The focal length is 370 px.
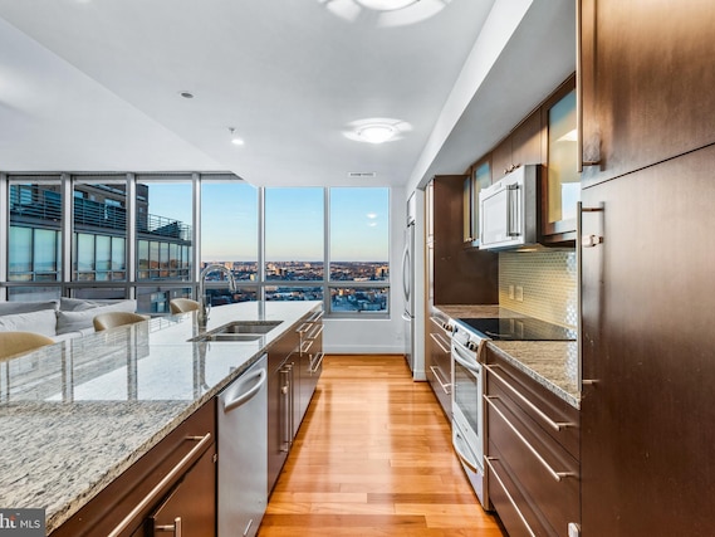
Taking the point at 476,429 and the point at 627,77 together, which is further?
the point at 476,429

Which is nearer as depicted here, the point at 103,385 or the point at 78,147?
the point at 103,385

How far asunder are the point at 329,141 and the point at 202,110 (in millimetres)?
1109

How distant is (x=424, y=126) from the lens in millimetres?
2988

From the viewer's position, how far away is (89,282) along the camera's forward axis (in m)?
5.81

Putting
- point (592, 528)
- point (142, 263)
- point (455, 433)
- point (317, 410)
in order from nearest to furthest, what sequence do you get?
point (592, 528) → point (455, 433) → point (317, 410) → point (142, 263)

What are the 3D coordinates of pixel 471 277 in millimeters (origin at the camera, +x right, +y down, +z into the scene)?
(1103, 85, 3575)

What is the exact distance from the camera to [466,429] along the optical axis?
7.18 ft

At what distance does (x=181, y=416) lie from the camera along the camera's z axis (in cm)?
97

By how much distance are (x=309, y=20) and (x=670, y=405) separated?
1918 millimetres

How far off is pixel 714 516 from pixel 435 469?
1972 mm

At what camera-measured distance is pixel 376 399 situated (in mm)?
3616

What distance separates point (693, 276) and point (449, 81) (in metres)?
1.96

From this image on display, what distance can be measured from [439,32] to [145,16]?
136 cm

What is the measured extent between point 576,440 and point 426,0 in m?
1.75

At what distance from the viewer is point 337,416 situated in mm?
3201

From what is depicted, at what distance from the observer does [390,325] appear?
5582mm

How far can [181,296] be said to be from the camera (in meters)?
5.85

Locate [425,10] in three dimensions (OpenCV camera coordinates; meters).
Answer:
(0.30, -1.14, 1.64)

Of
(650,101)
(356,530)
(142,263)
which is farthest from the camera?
(142,263)

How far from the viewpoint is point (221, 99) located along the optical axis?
253 cm

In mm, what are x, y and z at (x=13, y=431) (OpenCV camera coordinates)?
(-772, 367, 841)

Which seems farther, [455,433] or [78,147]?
[78,147]
